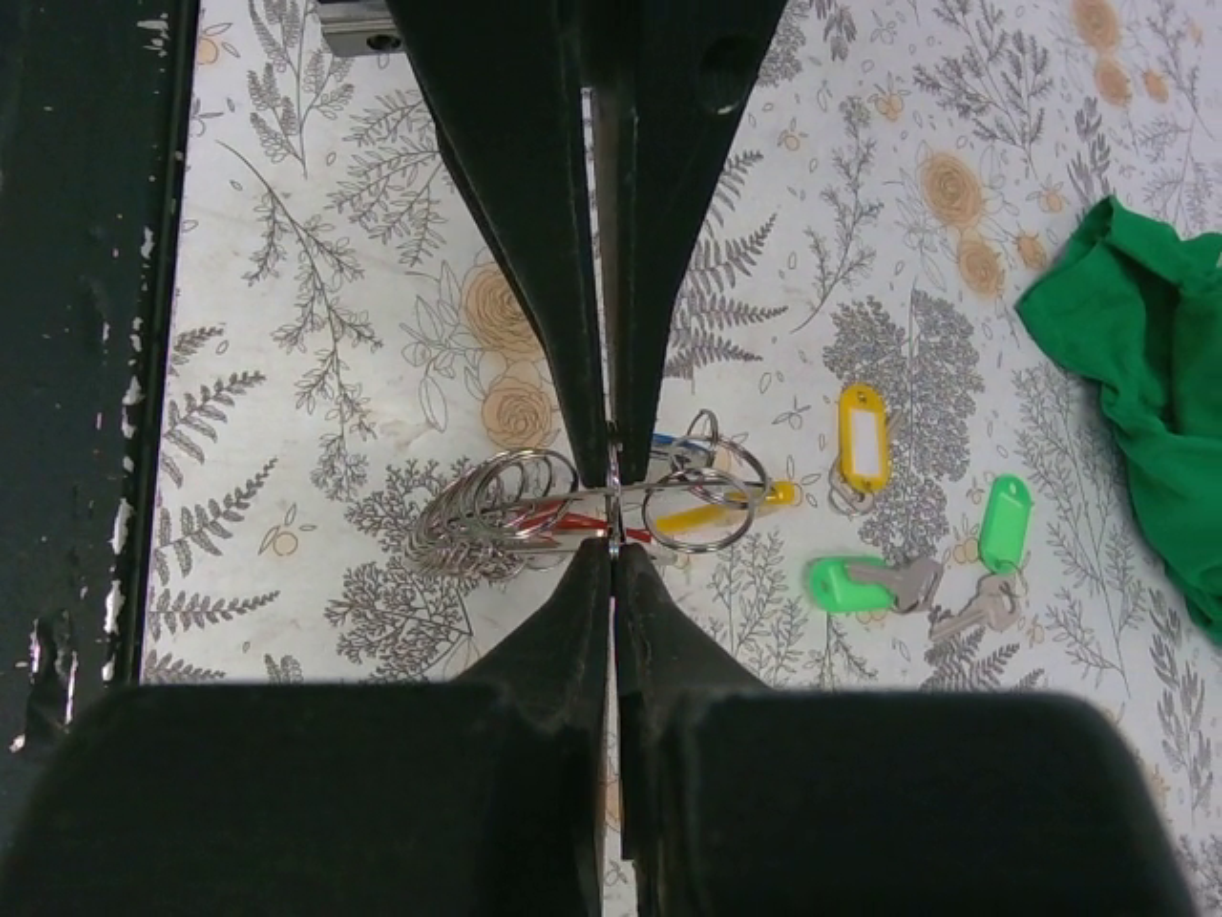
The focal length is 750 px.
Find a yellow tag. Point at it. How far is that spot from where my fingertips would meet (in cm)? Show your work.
Where the fingertips would meet: at (614, 560), depth ≈ 14.9 cm
Yellow tag: at (863, 411), depth ≈ 32.2 cm
Forward = object depth - fingertip depth = 32.2 - 14.9 = 17.3 cm
Right of the fingertips ≈ 10.7 cm
Down from the fingertips ≈ -4.2 cm
Total distance = √(forward² + right² + down²) = √(17.3² + 10.7² + (-4.2)²) = 20.8 cm
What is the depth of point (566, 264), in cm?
10.8
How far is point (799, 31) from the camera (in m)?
0.35
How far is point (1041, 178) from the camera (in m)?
0.39
